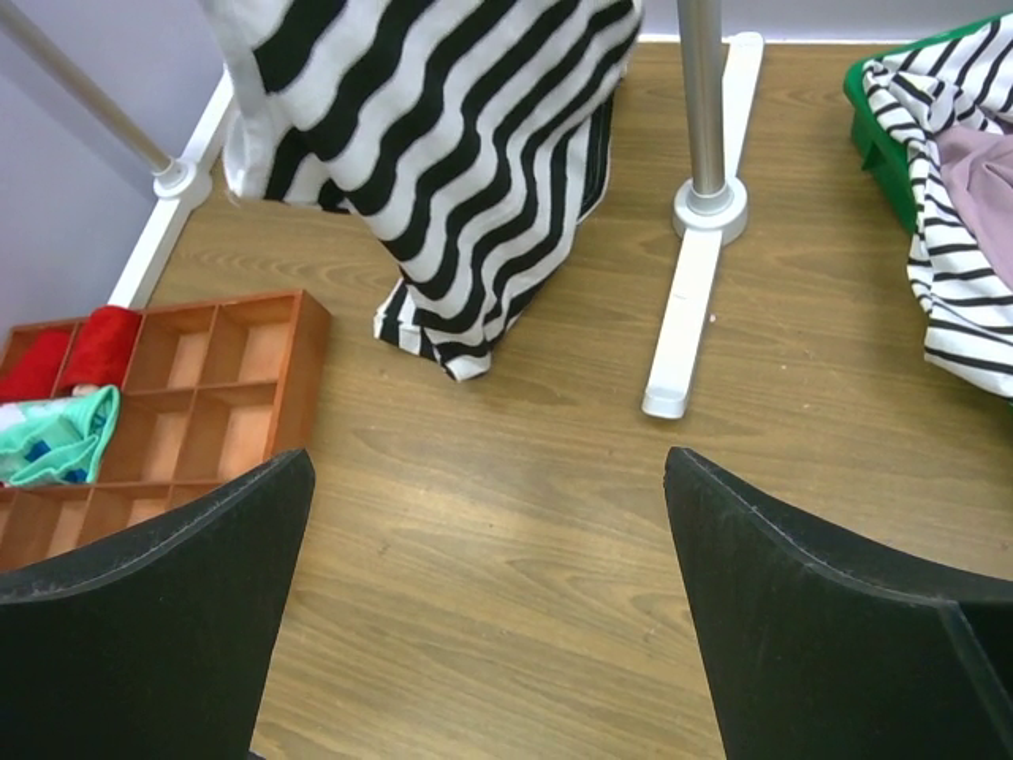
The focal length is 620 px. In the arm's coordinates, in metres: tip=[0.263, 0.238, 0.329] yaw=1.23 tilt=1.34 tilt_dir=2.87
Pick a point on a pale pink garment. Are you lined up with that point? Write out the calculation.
Pale pink garment: at (975, 159)
Spot straight below the gripper: (631, 609)
Error right in the image ≈ 0.256 m
Error up in the image ≈ 0.257 m
Image right, in the arm's axes = (cos(yaw), sin(yaw)) = (cos(1.23), sin(1.23)) = (0.334, 0.942)
Image up, in the arm's axes = (-sin(yaw), cos(yaw)) = (-0.942, 0.334)
Move = error right × image right + error up × image up = 0.256 × (0.334, 0.942) + 0.257 × (-0.942, 0.334) = (-0.157, 0.327) m
Target = tip + move = (0.263, 0.238) + (-0.157, 0.327) = (0.106, 0.565) m
Distance to move = √((-0.157)² + 0.327²) = 0.363 m
Lined up (within 0.02 m)? 0.363 ≥ 0.02, so no
